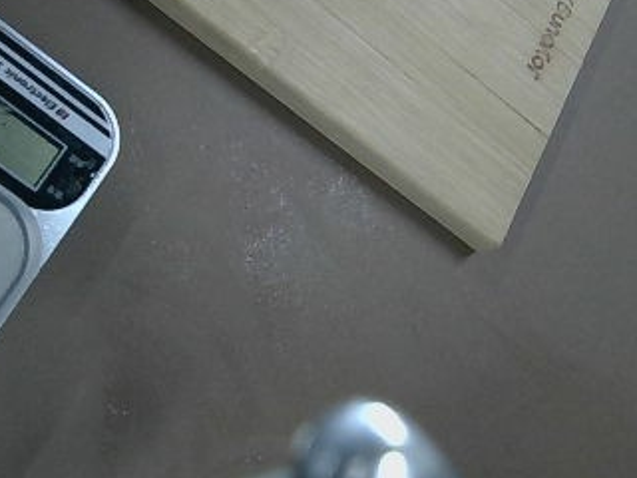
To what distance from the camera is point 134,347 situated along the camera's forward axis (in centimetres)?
35.7

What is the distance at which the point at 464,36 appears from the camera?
43.4 centimetres

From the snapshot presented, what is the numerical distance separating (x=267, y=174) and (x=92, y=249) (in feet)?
0.276

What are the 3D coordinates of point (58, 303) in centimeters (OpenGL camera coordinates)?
(-9.9, -2.5, -34.4)

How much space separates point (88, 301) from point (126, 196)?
0.146 feet

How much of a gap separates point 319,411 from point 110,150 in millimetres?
143

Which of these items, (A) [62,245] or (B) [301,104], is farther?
(B) [301,104]

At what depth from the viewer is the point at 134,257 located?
14.20 inches

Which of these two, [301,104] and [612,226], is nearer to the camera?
[301,104]

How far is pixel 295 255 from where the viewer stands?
39.7 centimetres

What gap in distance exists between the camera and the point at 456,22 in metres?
0.432

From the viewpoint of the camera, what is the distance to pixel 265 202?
0.392 meters

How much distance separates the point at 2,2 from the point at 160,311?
0.136m

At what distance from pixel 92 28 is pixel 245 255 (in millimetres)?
112

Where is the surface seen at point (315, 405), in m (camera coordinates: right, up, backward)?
(-0.002, -0.070, -0.394)

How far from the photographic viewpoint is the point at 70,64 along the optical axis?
0.355 meters

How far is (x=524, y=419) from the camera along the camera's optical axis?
448 mm

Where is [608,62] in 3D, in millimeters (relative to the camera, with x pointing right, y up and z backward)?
(153, 94, -500)

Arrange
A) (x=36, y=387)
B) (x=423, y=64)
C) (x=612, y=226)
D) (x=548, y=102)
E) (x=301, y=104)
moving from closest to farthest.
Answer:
(x=36, y=387) < (x=301, y=104) < (x=423, y=64) < (x=548, y=102) < (x=612, y=226)

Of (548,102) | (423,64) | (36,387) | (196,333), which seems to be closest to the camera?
(36,387)

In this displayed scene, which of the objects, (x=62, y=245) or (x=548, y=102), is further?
(x=548, y=102)

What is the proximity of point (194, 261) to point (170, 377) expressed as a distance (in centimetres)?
4.7

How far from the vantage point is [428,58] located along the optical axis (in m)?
0.423
